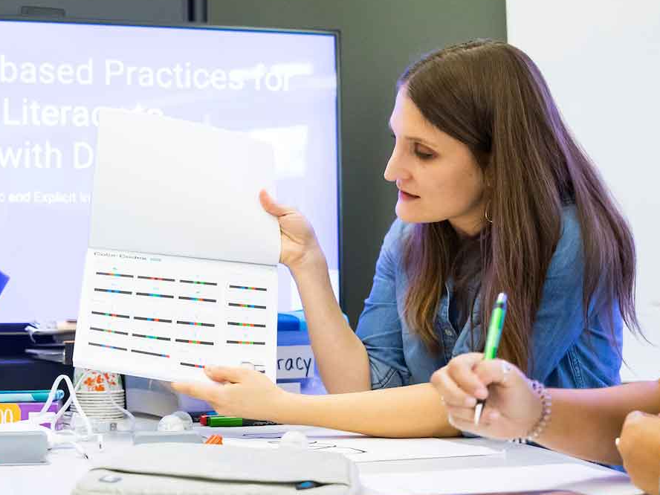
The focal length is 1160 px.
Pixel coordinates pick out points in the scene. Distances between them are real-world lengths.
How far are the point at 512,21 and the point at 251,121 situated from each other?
2.20ft

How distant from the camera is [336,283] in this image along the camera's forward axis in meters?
2.93

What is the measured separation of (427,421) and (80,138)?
54.2 inches

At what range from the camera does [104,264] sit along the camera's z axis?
1.63 m

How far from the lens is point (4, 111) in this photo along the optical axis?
268 cm

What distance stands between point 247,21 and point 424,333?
1545 mm

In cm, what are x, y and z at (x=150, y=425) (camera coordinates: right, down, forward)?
(-29, 29, 184)

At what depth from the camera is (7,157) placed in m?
2.68

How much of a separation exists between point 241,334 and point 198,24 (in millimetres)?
1405

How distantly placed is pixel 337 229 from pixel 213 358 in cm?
133

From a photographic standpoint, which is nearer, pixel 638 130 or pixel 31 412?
pixel 31 412

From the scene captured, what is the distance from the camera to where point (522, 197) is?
200cm

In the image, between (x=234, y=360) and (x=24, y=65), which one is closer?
(x=234, y=360)

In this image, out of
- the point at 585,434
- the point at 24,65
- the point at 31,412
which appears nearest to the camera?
the point at 585,434

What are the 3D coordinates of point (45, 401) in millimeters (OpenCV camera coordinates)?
(-468, 255, 1861)

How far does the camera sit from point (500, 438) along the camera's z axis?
165cm

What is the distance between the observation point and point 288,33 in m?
2.94

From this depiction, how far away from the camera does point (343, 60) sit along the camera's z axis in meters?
3.23

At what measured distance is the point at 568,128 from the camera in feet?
8.30

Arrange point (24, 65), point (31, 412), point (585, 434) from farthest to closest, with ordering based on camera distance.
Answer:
point (24, 65), point (31, 412), point (585, 434)

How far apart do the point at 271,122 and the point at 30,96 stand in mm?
601

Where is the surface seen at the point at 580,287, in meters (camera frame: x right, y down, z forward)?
(0.40, 0.07, 1.97)
